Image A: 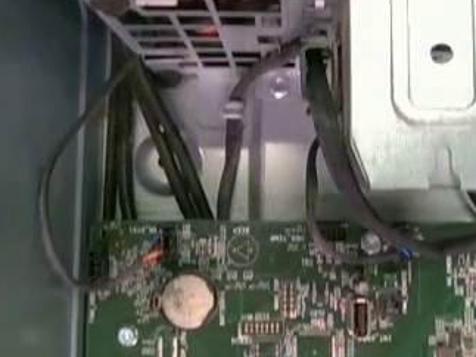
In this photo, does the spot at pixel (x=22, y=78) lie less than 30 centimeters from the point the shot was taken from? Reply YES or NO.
YES
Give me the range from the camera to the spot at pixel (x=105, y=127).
25.6 centimeters
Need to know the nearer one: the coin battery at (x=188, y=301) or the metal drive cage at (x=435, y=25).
the metal drive cage
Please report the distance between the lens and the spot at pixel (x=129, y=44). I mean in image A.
21.3 centimeters
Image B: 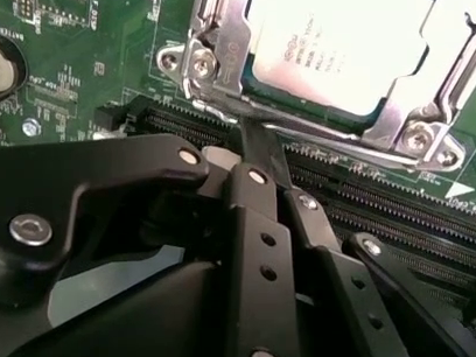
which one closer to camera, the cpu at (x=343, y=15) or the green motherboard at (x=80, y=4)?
the cpu
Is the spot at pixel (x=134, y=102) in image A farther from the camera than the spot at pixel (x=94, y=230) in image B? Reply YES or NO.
YES
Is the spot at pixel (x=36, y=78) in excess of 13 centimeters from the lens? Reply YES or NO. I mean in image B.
YES
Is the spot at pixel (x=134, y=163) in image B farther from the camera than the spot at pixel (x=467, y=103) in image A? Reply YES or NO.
NO
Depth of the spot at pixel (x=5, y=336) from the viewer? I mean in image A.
17.7 centimeters
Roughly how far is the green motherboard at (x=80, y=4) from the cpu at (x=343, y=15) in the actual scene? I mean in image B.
8.5 centimeters
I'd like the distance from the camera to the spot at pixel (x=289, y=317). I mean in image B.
7.4 centimeters
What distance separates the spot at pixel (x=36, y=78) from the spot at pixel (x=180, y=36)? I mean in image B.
6.2 centimeters
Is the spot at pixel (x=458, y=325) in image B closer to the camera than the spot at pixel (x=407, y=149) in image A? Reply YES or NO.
YES
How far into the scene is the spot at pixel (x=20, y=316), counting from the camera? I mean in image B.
6.7 centimeters
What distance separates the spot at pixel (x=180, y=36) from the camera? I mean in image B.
14.8 centimeters
